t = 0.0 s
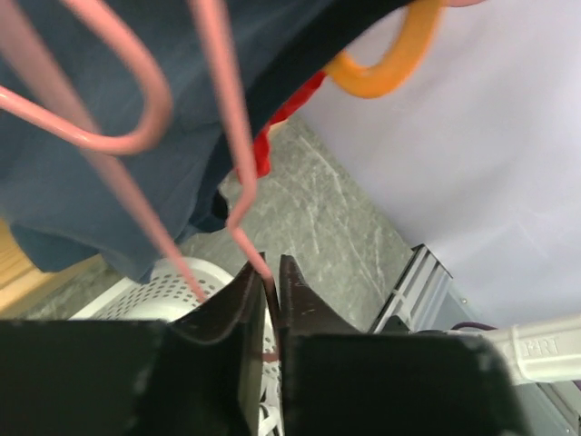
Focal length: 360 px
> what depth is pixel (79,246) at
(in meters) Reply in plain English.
In camera coordinates, pixel (79,246) has a depth of 0.274 meters.
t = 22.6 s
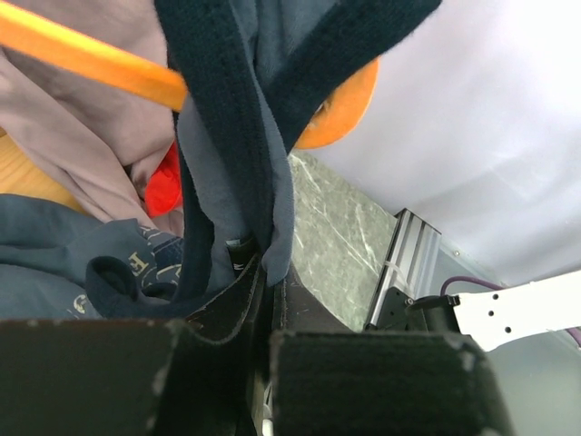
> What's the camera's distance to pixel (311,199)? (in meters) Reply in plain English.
The camera is separated from pixel (311,199) by 0.619 meters.
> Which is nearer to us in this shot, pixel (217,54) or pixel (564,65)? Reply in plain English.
Between pixel (217,54) and pixel (564,65), the one more in the foreground is pixel (217,54).
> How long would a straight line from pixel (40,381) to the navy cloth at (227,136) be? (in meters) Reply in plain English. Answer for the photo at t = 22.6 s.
Measured in 3D, the distance from pixel (40,381) to the navy cloth at (227,136) is 0.078 meters.
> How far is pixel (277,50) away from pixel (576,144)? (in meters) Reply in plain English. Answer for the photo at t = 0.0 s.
Measured in 3D, the distance from pixel (277,50) to pixel (576,144) is 0.532 meters.
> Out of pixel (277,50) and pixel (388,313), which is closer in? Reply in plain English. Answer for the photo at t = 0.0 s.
Looking at pixel (277,50) and pixel (388,313), what sits nearer the lens is pixel (277,50).
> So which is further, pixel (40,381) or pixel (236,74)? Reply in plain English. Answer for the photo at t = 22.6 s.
Of pixel (40,381) and pixel (236,74), the camera is farther from pixel (236,74).
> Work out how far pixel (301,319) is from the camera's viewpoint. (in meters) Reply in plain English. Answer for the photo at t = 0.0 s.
Relative to the camera, pixel (301,319) sits at a depth of 0.081 meters.
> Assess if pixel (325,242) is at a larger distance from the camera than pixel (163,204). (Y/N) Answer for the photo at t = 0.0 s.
Y.
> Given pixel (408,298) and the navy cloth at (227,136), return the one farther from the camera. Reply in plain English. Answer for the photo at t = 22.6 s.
As for pixel (408,298) and the navy cloth at (227,136), the farther away is pixel (408,298).
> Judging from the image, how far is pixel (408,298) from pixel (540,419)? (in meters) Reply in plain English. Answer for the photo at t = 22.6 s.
distance from pixel (408,298) to pixel (540,419) is roughly 0.321 meters
